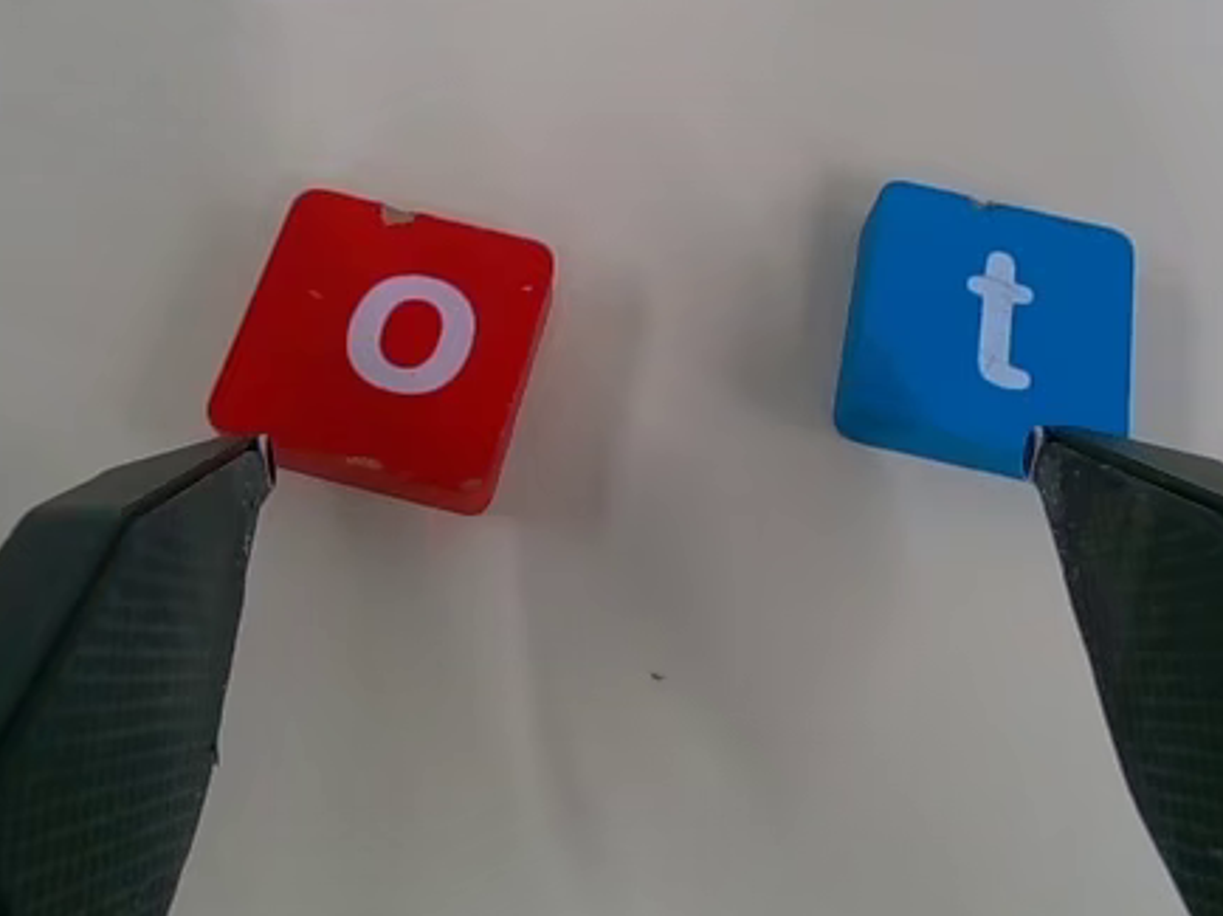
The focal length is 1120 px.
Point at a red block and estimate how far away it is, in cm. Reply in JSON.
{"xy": [381, 353], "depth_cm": 12.8}
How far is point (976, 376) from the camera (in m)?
0.132
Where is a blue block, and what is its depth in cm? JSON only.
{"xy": [990, 311], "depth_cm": 13.5}
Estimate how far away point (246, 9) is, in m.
0.167
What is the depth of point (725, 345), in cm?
14.8
